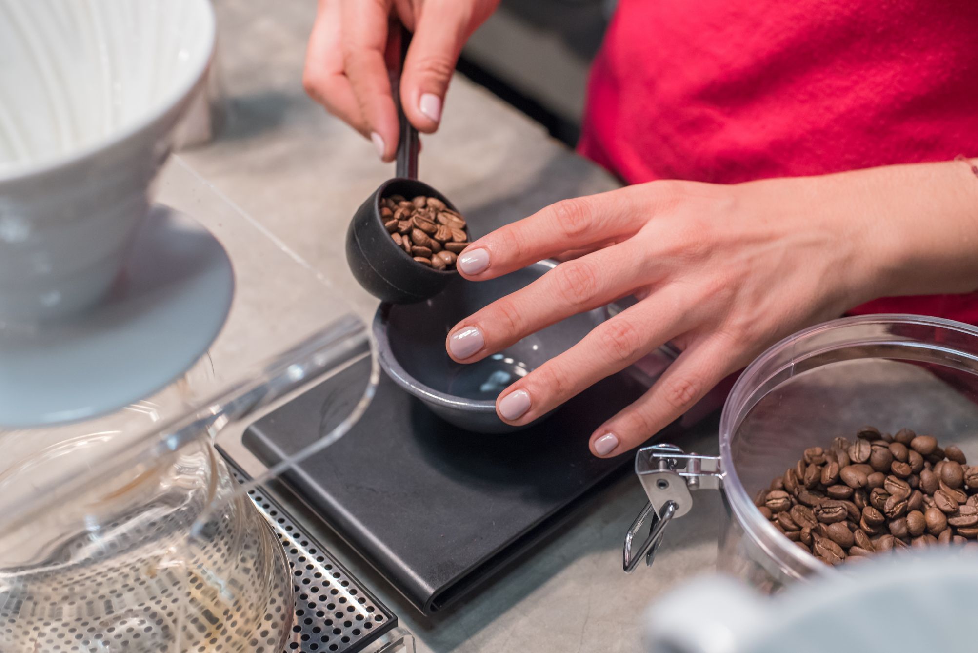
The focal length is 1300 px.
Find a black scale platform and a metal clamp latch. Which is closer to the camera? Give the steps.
Black scale platform: pixel (441, 480), depth ≈ 49.1 cm
Metal clamp latch: pixel (666, 494), depth ≈ 43.8 cm
Compare the depths: 43.8 < 49.1
Answer: metal clamp latch
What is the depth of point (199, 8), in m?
0.34
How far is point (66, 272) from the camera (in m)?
0.33
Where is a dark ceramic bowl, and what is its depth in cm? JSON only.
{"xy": [469, 381], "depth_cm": 53.9}
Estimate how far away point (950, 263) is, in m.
0.51
